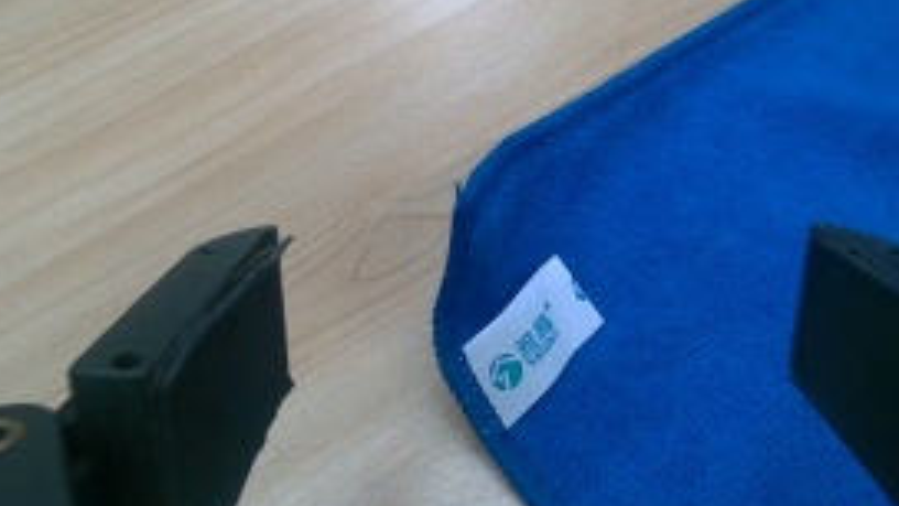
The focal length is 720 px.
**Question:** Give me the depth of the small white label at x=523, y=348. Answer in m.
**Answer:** The depth is 0.158 meters.

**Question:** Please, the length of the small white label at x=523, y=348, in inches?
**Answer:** Looks like 1.3 inches.

